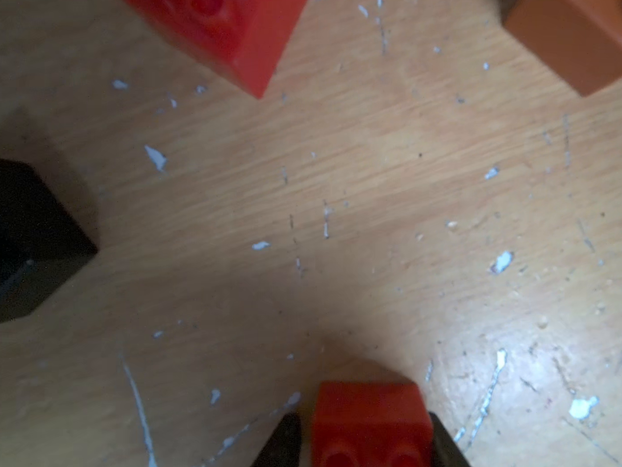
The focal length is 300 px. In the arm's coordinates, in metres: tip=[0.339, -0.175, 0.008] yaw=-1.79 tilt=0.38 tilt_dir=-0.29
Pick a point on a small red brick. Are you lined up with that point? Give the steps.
Small red brick: at (371, 454)
Spot straight below the gripper: (354, 427)
Gap right in the image ≈ 0.004 m
Gap up in the image ≈ 0.006 m (measured in the arm's xy plane; from this camera angle, the point appears below the landing spot)
Image right, in the arm's axes = (cos(yaw), sin(yaw)) = (cos(-1.79), sin(-1.79)) = (-0.217, -0.976)
Image up, in the arm's axes = (-sin(yaw), cos(yaw)) = (0.976, -0.217)
Move = gap right * image right + gap up * image up = 0.004 * (-0.217, -0.976) + 0.006 * (0.976, -0.217) = (0.005, -0.005) m
Goal = tip + move = (0.339, -0.175) + (0.005, -0.005) = (0.344, -0.180) m
Length of the move = sqrt(0.005^2 + (-0.005)^2) = 0.007 m
Lined up (within 0.02 m)? 0.007 < 0.02, so yes
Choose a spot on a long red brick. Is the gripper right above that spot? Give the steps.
Long red brick: at (221, 24)
Spot straight below the gripper: (354, 427)
Gap right in the image ≈ -0.029 m
Gap up in the image ≈ 0.100 m
Image right, in the arm's axes = (cos(yaw), sin(yaw)) = (cos(-1.79), sin(-1.79)) = (-0.217, -0.976)
Image up, in the arm's axes = (-sin(yaw), cos(yaw)) = (0.976, -0.217)
Move = gap right * image right + gap up * image up = -0.029 * (-0.217, -0.976) + 0.100 * (0.976, -0.217) = (0.104, 0.007) m
Goal = tip + move = (0.339, -0.175) + (0.104, 0.007) = (0.443, -0.168) m
Length of the move = sqrt(0.104^2 + 0.007^2) = 0.104 m
Lined up (within 0.02 m)? 0.104 >= 0.02, so no
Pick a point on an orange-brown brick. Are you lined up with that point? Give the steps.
Orange-brown brick: at (587, 37)
Spot straight below the gripper: (354, 427)
Gap right in the image ≈ 0.055 m
Gap up in the image ≈ 0.102 m
Image right, in the arm's axes = (cos(yaw), sin(yaw)) = (cos(-1.79), sin(-1.79)) = (-0.217, -0.976)
Image up, in the arm's axes = (-sin(yaw), cos(yaw)) = (0.976, -0.217)
Move = gap right * image right + gap up * image up = 0.055 * (-0.217, -0.976) + 0.102 * (0.976, -0.217) = (0.088, -0.076) m
Goal = tip + move = (0.339, -0.175) + (0.088, -0.076) = (0.427, -0.251) m
Length of the move = sqrt(0.088^2 + (-0.076)^2) = 0.116 m
Lined up (within 0.02 m)? 0.116 >= 0.02, so no
